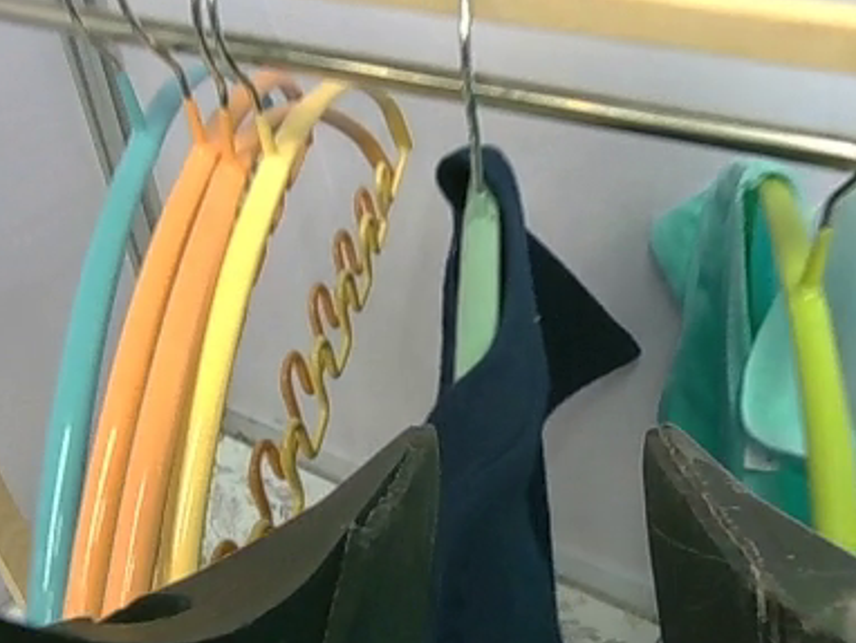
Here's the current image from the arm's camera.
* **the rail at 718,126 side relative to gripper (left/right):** right
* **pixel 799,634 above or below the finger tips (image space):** below
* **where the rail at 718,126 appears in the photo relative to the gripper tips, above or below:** above
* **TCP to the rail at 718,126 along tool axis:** 11.5 centimeters
